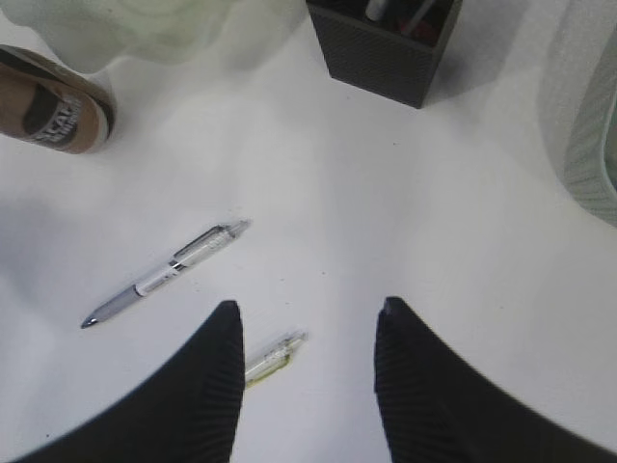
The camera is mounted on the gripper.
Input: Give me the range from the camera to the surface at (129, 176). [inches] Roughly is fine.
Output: That's 15 inches.
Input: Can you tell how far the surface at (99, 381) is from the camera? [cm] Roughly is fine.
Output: I'd say 37 centimetres.
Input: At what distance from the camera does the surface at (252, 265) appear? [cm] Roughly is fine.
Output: Looks like 35 centimetres.
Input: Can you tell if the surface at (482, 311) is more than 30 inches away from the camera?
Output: No.
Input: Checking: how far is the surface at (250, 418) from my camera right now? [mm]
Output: Close to 348 millimetres.
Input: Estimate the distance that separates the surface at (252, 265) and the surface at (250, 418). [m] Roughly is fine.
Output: Estimated: 0.11 metres.
